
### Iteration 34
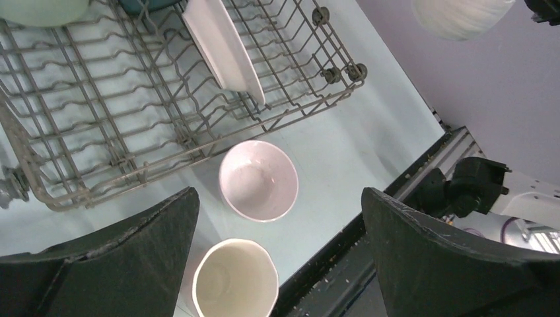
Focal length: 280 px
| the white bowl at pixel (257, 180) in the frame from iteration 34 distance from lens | 42.0 centimeters |

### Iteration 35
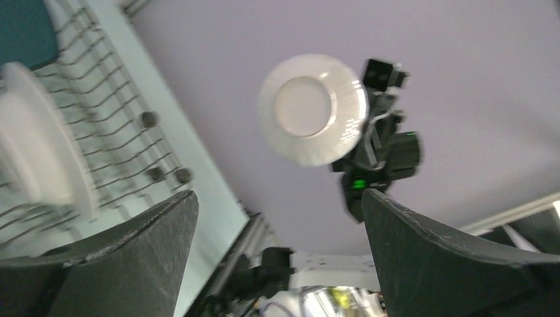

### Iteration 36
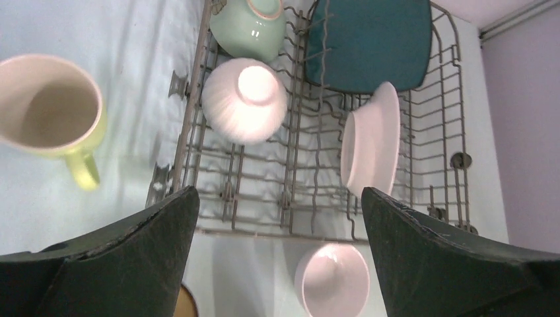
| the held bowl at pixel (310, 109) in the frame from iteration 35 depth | 24.7 centimeters |

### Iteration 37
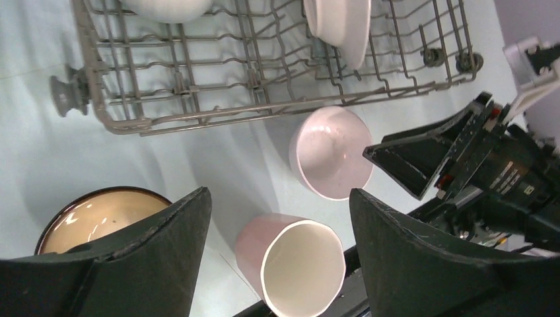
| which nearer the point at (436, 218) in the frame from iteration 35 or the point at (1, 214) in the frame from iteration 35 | the point at (1, 214) in the frame from iteration 35 |
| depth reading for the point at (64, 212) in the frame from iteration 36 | 30.3 centimeters |
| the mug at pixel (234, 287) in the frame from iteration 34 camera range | 33.4 centimeters |
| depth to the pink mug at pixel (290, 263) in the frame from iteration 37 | 30.6 centimeters |
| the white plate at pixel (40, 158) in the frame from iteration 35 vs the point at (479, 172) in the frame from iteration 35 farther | the point at (479, 172) in the frame from iteration 35 |
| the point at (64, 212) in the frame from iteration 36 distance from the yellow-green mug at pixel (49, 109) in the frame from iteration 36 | 11.0 centimeters |
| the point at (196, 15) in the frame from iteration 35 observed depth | 80.9 centimeters |
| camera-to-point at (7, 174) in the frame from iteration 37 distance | 24.6 centimeters |
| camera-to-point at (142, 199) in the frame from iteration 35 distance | 52.2 centimeters |
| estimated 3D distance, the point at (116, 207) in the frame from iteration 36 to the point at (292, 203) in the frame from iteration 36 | 22.6 centimeters |
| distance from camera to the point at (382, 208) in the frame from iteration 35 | 11.7 centimeters |
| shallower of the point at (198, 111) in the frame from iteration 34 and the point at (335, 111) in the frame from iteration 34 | the point at (198, 111) in the frame from iteration 34 |
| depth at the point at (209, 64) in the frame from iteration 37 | 32.7 centimeters |
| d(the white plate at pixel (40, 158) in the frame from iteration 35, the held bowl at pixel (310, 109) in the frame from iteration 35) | 25.3 centimeters |
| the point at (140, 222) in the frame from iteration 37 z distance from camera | 9.6 centimeters |
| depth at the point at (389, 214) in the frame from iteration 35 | 11.0 centimeters |
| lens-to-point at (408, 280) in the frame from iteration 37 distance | 7.9 centimeters |
